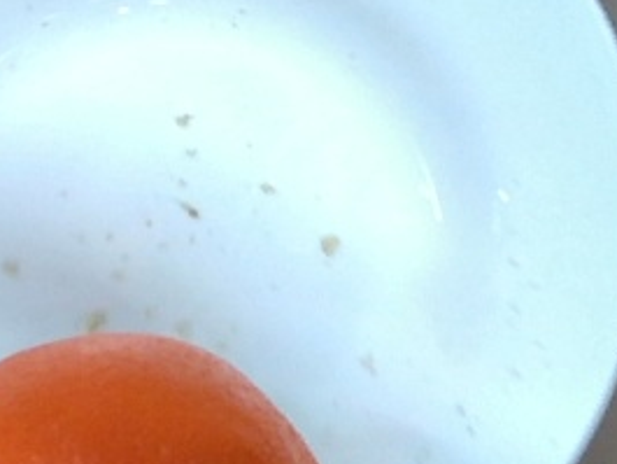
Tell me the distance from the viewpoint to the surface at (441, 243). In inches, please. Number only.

9.3

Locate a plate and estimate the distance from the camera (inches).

(145, 89), 8.3 inches

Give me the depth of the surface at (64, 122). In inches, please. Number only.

8.1

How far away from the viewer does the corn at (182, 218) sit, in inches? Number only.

Not in view

